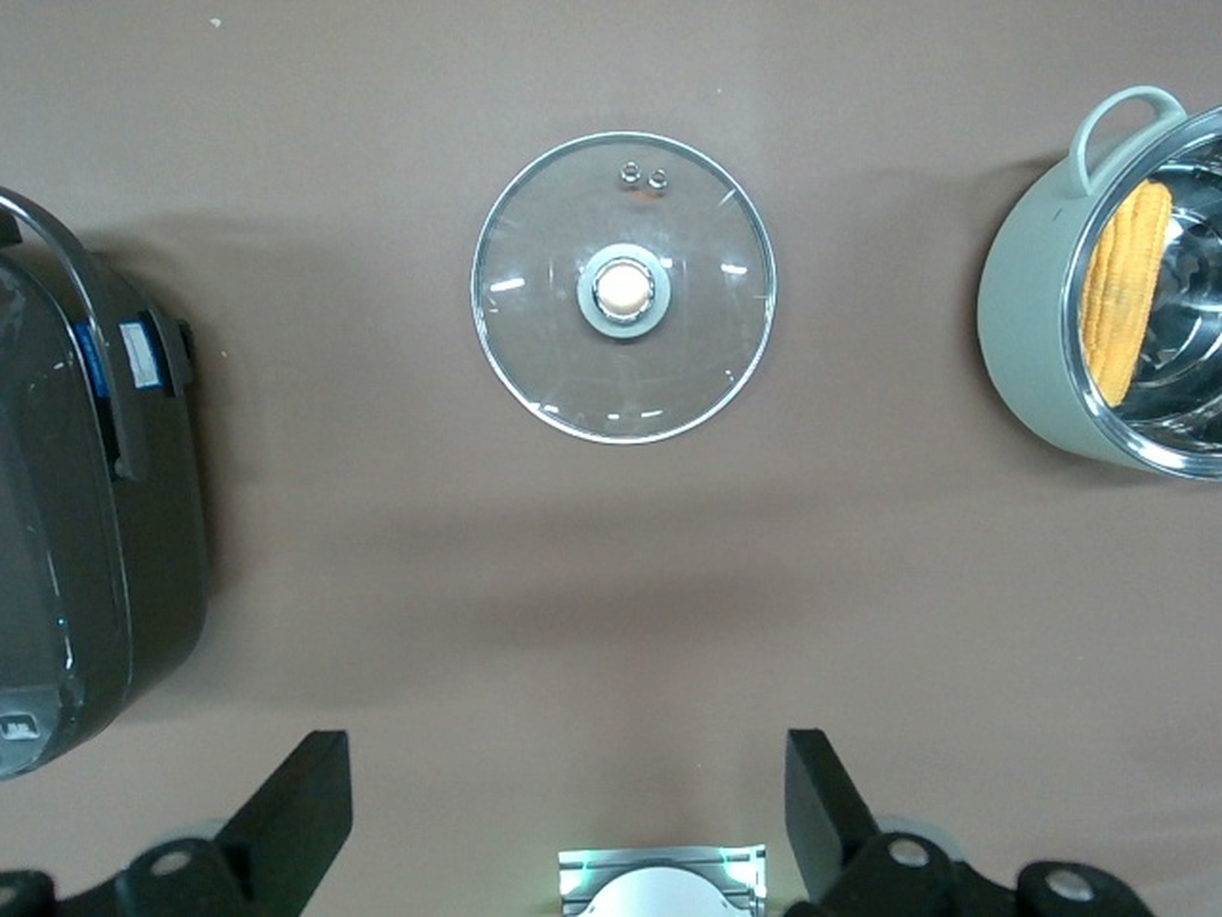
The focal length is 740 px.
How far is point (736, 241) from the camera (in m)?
0.58
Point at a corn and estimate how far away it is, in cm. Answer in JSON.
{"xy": [1121, 276], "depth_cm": 50.8}
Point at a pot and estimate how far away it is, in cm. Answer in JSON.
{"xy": [1062, 409], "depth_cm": 50.7}
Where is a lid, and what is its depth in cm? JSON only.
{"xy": [625, 272], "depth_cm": 56.2}
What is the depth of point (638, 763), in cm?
66.7
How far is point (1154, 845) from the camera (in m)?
0.69
